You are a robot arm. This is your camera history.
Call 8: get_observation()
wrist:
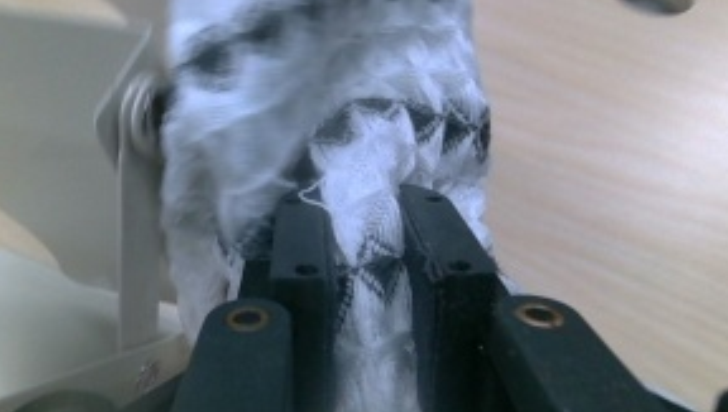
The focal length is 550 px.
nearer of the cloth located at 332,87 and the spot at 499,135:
The cloth located at 332,87.
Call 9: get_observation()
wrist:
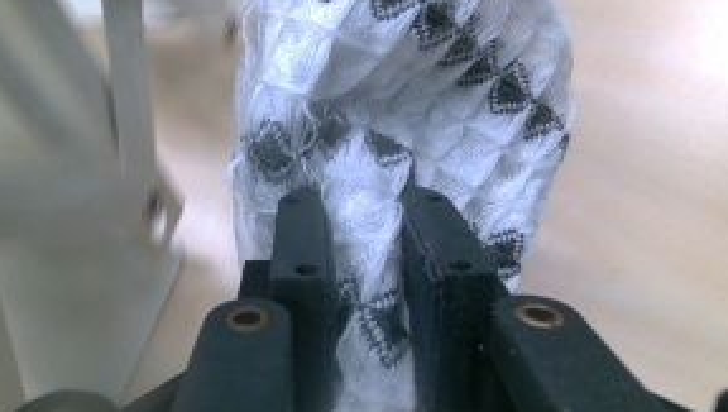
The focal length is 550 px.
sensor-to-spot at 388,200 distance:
10.3 cm.
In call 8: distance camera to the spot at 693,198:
28.1 cm.
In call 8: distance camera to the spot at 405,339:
9.0 cm.
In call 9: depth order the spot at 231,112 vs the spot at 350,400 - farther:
The spot at 231,112.
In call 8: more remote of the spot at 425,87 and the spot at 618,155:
The spot at 618,155.
